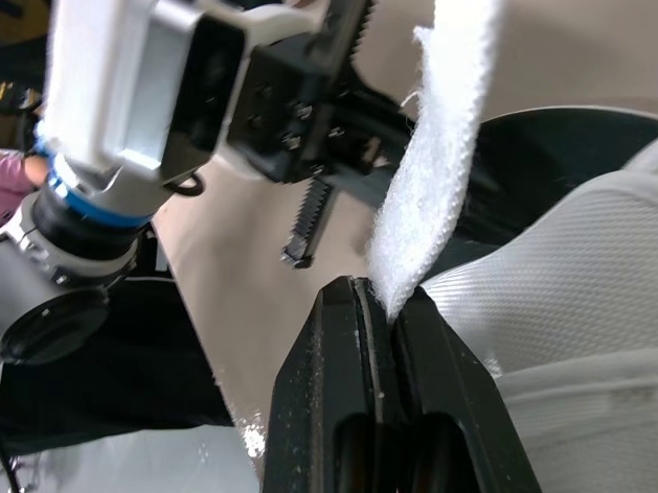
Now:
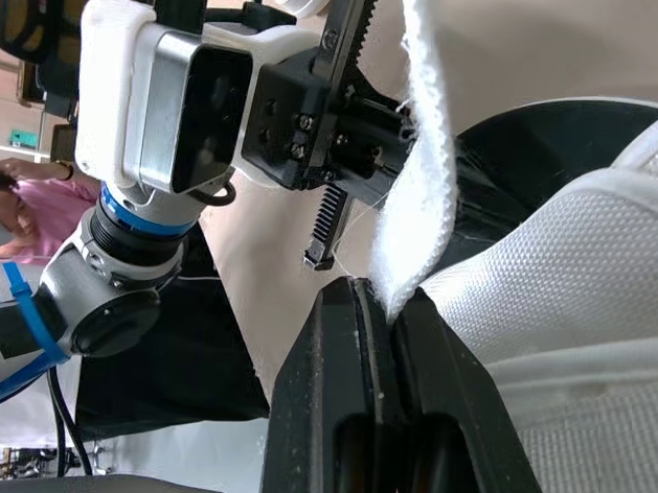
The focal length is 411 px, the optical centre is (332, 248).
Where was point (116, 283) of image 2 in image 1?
[61, 279]
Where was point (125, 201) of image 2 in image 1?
[79, 185]
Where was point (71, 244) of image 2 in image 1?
[5, 235]
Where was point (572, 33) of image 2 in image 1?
[570, 36]
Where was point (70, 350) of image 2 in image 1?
[0, 355]
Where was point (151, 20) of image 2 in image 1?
out of view
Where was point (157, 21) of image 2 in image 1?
out of view
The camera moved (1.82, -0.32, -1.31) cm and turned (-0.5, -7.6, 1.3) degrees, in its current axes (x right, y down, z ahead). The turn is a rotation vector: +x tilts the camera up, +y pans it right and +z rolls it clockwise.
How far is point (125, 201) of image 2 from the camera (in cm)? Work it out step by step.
Same point in image 1: (79, 185)
Lens distortion: small
With the camera's turn undone = (79, 185) rotated by (0.5, 7.6, -1.3) degrees = (147, 191)
Parallax in x = 147 - 125 = 22 px
Pixels from centre = 147 - 332 = -185 px
Depth = (focal length · move right - pixels from centre · move ahead) / parallax = (411 · 1.82 - (-185) · (-1.31)) / 22 = (748.02 - 242.35) / 22 = 505.67 / 22 = 23.0 cm
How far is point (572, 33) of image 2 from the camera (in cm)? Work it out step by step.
Same point in image 1: (570, 36)
Lens distortion: small
With the camera's turn undone = (570, 36) rotated by (0.5, 7.6, -1.3) degrees = (645, 5)
Parallax in x = 645 - 572 = 73 px
Pixels from centre = 645 - 332 = 313 px
Depth = (focal length · move right - pixels from centre · move ahead) / parallax = (411 · 1.82 - 313 · (-1.31)) / 73 = (748.02 - (-410.03)) / 73 = 1158.05 / 73 = 15.9 cm
